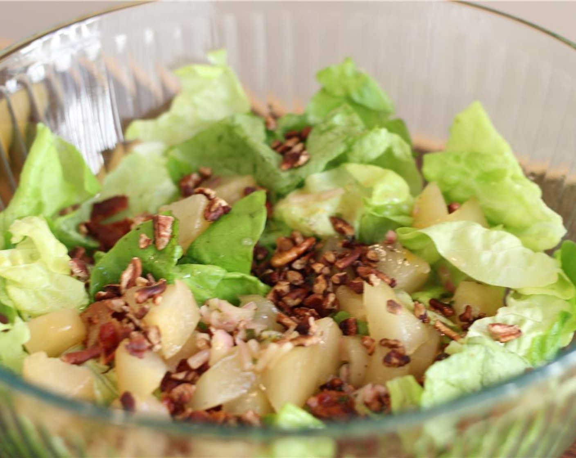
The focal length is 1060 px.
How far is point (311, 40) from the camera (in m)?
0.53
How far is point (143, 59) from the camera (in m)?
0.52
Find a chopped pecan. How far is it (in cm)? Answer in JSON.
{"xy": [292, 253], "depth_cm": 43.2}
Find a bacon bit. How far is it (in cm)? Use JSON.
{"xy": [331, 405], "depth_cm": 36.4}
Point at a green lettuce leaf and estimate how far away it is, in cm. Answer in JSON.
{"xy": [485, 253], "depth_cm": 41.9}
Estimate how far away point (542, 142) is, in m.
0.48
